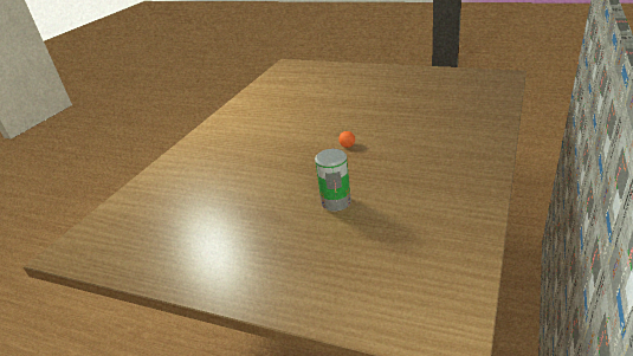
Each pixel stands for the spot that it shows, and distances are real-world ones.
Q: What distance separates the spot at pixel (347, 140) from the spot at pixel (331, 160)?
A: 26 centimeters
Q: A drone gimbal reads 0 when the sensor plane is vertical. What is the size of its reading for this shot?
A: 33°
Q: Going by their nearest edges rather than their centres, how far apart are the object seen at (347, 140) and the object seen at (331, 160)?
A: 19 centimeters
